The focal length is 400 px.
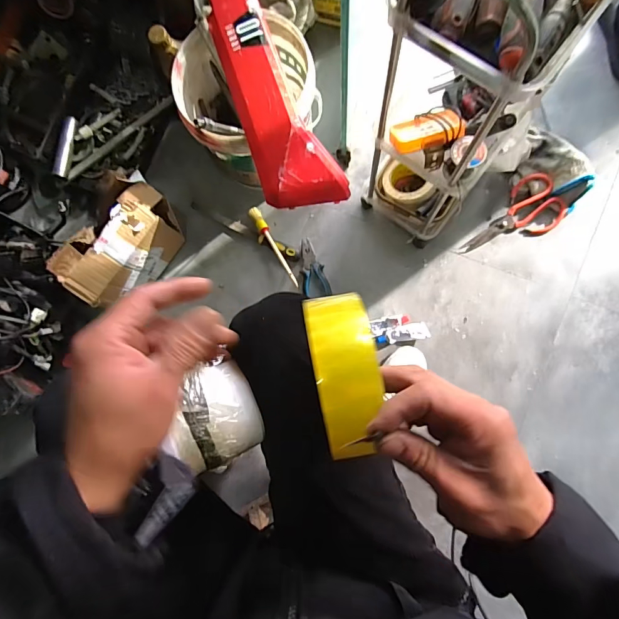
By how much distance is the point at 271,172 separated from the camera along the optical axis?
699 mm

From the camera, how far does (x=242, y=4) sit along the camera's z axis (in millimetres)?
740

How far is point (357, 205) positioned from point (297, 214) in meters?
0.14

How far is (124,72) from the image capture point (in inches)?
39.41

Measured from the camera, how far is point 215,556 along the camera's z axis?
462 millimetres

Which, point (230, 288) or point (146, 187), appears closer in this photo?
point (146, 187)

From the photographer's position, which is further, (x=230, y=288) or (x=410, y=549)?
(x=230, y=288)

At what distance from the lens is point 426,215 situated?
31.91 inches

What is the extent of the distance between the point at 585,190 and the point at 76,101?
120.4 centimetres

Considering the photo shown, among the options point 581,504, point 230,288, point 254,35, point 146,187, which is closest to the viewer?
point 581,504

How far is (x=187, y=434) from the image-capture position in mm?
387

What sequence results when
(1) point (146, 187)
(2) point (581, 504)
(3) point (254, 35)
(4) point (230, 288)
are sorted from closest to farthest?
1. (2) point (581, 504)
2. (3) point (254, 35)
3. (1) point (146, 187)
4. (4) point (230, 288)

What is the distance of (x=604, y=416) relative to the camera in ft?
2.76

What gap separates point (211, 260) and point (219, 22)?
0.47m

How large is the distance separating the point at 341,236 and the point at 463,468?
72.7 cm

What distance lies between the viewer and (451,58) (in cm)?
43.0

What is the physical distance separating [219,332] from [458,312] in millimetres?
727

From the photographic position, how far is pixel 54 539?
20.7 centimetres

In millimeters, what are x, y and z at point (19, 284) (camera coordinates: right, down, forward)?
(-661, -56, 883)

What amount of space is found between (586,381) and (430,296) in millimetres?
364

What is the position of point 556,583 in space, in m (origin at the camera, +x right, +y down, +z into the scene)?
(0.159, 0.177, 0.257)

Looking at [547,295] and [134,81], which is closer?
[547,295]

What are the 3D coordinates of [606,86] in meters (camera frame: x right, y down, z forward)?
(0.641, -0.480, 0.892)
